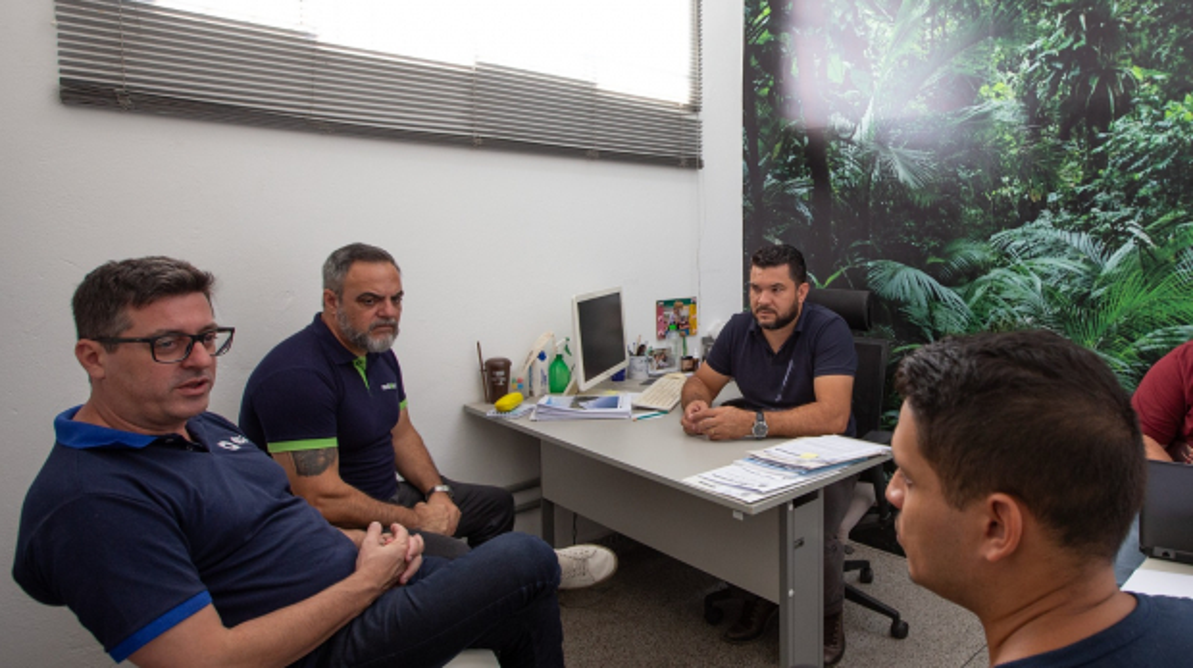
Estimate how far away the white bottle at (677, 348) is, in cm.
357.3
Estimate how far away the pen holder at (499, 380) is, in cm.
281.2
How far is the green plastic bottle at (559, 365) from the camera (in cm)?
294.1
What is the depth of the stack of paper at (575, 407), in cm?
262.5
